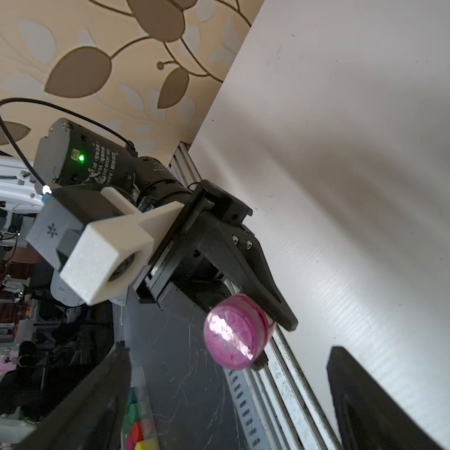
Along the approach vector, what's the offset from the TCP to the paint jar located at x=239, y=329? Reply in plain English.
Looking down the gripper's axis, the fingertips are behind the paint jar located at x=239, y=329 by 31 mm.
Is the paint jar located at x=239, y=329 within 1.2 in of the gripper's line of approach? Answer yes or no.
yes
